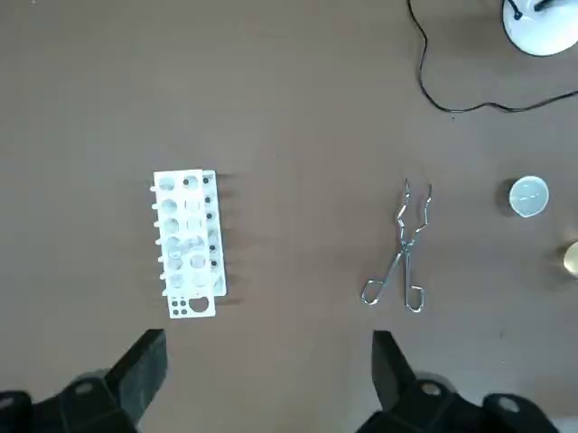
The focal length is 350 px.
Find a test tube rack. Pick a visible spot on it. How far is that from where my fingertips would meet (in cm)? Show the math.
Where the fingertips would meet: pixel (272, 335), depth: about 15.6 cm
Test tube rack: pixel (186, 243), depth: about 51.6 cm
Forward = object depth - fingertip depth = 51.6 - 15.6 = 36.0 cm
Right of the fingertips: about -14.5 cm
Down from the fingertips: about -1.9 cm
Total distance = sqrt(forward^2 + right^2 + down^2) = sqrt(36.0^2 + (-14.5)^2 + (-1.9)^2) = 38.9 cm
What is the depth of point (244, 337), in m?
0.636
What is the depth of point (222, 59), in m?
0.569
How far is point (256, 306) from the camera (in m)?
0.628
